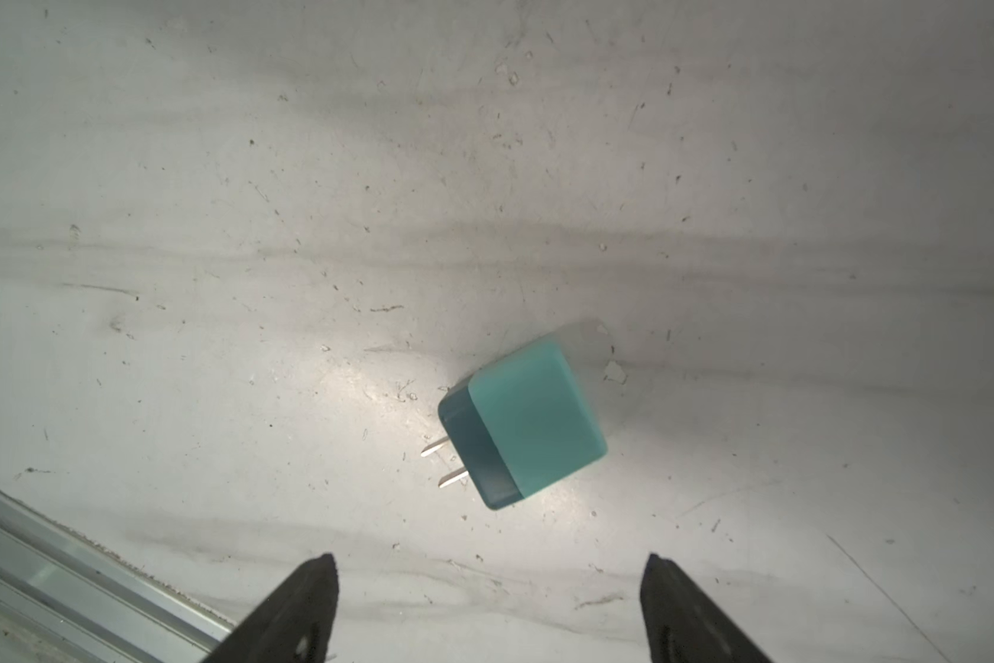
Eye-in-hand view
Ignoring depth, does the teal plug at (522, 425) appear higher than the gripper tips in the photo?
yes
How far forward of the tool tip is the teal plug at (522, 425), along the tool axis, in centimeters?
4.2 cm
